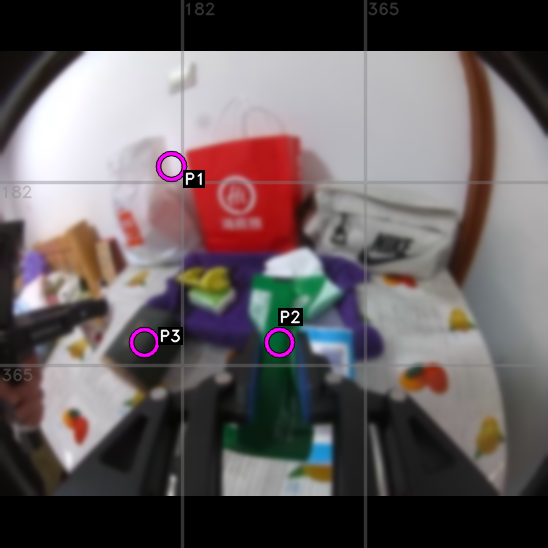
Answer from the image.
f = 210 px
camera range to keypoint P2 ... 0.112 meters
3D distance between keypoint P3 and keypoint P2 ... 0.222 meters
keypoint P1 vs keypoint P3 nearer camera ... keypoint P3
